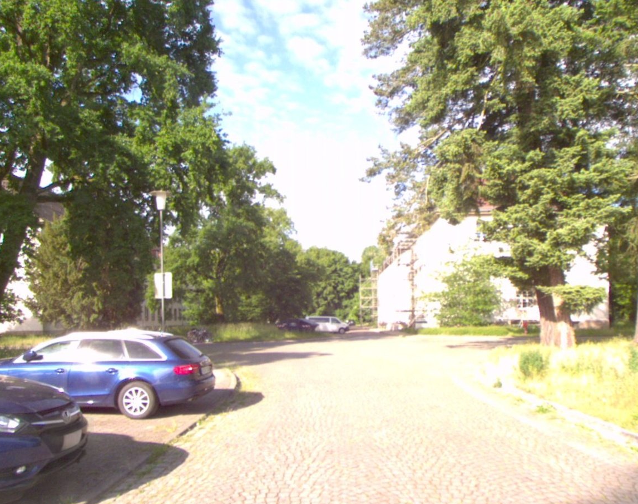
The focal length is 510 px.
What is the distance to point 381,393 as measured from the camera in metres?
11.1

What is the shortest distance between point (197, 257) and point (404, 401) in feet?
161

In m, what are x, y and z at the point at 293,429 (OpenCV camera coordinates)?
(-0.39, 2.81, 7.69)

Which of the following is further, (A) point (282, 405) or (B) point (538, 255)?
(B) point (538, 255)

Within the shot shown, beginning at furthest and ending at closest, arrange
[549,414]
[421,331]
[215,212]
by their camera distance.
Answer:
[215,212]
[421,331]
[549,414]

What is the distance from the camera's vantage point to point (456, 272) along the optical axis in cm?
4363

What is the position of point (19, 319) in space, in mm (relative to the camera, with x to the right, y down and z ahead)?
(-26279, 6107, 44814)

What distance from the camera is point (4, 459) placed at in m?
3.91

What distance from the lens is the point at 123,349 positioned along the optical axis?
334 inches

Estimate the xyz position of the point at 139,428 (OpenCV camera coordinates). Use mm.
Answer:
(-2952, 2920, 8093)

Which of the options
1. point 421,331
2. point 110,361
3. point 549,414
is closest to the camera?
point 549,414

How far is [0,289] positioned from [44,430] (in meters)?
23.8

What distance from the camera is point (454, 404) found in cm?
960

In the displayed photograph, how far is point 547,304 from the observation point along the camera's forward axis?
58.2ft

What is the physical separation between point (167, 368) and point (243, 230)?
169ft

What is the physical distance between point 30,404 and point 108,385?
137 inches

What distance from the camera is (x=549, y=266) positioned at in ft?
49.4

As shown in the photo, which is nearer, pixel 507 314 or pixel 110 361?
pixel 110 361

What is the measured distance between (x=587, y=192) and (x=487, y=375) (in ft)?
20.8

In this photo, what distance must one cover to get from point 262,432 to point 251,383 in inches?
254

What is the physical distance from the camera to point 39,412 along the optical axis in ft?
15.2

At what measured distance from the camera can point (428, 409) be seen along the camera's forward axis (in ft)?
29.8

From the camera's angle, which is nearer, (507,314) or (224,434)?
(224,434)
